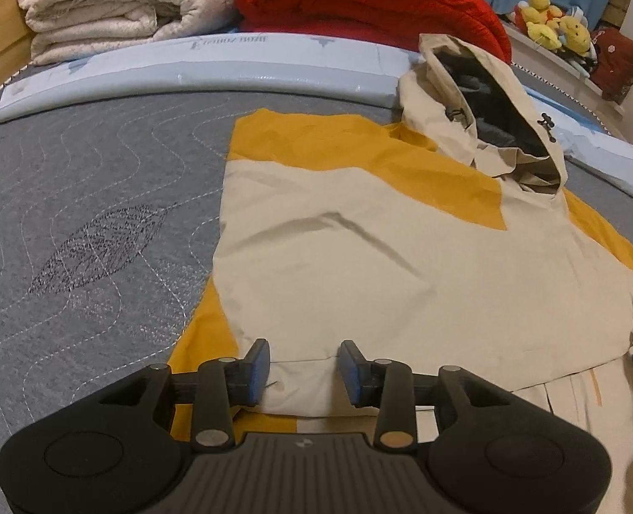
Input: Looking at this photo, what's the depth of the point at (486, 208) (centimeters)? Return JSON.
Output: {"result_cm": 28.1}
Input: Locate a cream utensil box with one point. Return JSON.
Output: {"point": null}
